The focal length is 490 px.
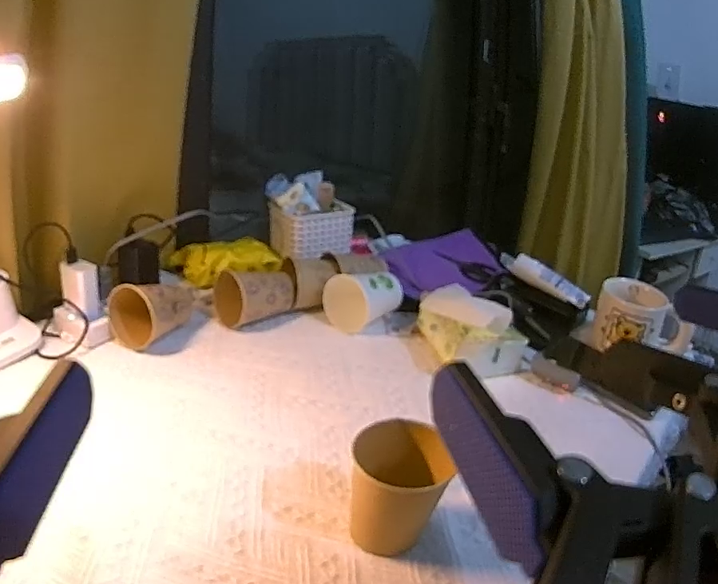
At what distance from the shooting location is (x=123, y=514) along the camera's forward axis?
294 millimetres

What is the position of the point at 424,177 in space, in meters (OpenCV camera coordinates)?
(0.179, -0.297, 1.268)

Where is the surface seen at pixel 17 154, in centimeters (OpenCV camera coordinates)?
(-36.5, -14.5, 41.8)

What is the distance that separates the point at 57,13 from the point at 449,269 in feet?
2.036

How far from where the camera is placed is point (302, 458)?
0.388 metres

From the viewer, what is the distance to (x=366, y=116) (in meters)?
0.997

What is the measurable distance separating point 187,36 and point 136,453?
470 millimetres

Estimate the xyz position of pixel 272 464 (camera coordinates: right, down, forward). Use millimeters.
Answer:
(-65, 142, 377)

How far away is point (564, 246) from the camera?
3.894 feet

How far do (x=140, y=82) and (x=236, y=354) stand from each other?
1.106ft

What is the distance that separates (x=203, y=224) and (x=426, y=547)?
1.809 feet

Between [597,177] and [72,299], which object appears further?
[597,177]

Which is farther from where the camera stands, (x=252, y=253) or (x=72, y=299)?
(x=252, y=253)

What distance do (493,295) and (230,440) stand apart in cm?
40.1

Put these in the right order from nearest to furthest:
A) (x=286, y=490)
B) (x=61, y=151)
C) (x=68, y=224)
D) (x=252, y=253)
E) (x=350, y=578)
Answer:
(x=350, y=578)
(x=286, y=490)
(x=61, y=151)
(x=68, y=224)
(x=252, y=253)

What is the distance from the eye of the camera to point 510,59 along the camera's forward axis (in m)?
1.129

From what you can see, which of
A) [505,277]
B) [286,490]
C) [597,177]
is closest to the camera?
[286,490]

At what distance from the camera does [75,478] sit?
12.18 inches

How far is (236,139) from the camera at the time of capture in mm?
725

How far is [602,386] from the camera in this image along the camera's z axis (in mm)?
497

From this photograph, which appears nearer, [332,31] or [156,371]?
[156,371]

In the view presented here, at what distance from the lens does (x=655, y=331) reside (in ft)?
1.757

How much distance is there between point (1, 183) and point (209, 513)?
1.300ft
